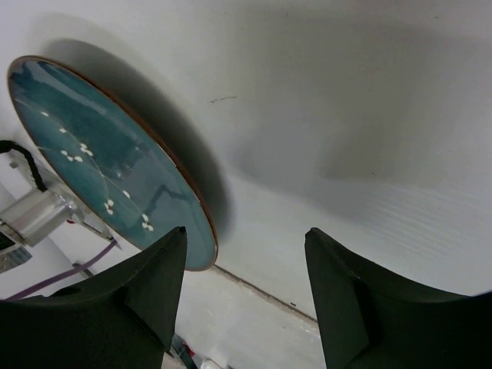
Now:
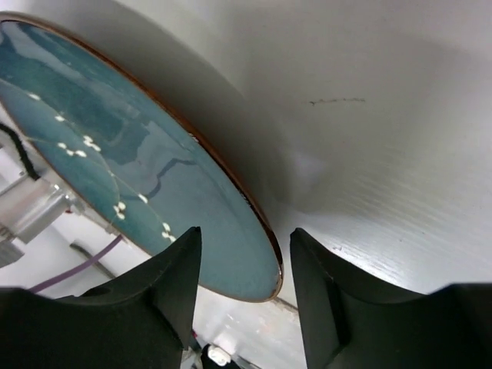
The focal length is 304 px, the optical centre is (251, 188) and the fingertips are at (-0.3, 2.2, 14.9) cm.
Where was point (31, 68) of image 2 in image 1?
[43, 92]
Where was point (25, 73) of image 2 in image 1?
[39, 96]
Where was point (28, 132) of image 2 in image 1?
[39, 143]
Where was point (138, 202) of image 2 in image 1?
[123, 198]
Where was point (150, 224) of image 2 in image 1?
[132, 217]
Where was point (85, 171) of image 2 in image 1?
[82, 174]
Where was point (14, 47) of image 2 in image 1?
[32, 76]
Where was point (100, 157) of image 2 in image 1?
[93, 162]
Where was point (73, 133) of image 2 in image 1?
[72, 141]
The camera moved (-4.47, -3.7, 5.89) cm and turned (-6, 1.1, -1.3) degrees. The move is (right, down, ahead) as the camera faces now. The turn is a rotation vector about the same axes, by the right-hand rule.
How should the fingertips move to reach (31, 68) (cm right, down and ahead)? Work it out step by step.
In image 1: (43, 92)
Lens distortion: small
Without the rotation = (43, 92) rotated by (6, -1.1, 1.3) degrees = (28, 49)
Parallax in y = 49 - 68 = -19 px
Pixels from centre = 49 - 188 = -139 px
Depth = (focal length · move down - pixels from centre · move ahead) / parallax = (304 · (-3.7) - (-139) · 5.89) / (-19) = (-1124.8 - (-818.71)) / (-19) = -306.09 / (-19) = 16.1 cm
Right of the camera ≈ -11.9 cm
Down from the camera ≈ -6.4 cm
Offset = (right, down, depth) - fingertips = (-11.9, -6.4, 16.1) - (-0.3, 2.2, 14.9) = (-11.6, -8.6, 1.2) cm
If I closed now, would that point be between the fingertips? no
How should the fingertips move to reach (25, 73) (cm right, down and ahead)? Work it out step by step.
In image 1: (39, 96)
Lens distortion: small
Without the rotation = (39, 96) rotated by (6, -1.1, 1.3) degrees = (24, 53)
Parallax in y = 53 - 73 = -20 px
Pixels from centre = 53 - 188 = -135 px
Depth = (focal length · move down - pixels from centre · move ahead) / parallax = (304 · (-3.7) - (-135) · 5.89) / (-20) = (-1124.8 - (-795.15)) / (-20) = -329.65 / (-20) = 16.5 cm
Right of the camera ≈ -12.4 cm
Down from the camera ≈ -6.3 cm
Offset = (right, down, depth) - fingertips = (-12.4, -6.3, 16.5) - (-0.3, 2.2, 14.9) = (-12.1, -8.5, 1.6) cm
If I closed now, would that point be between the fingertips? no
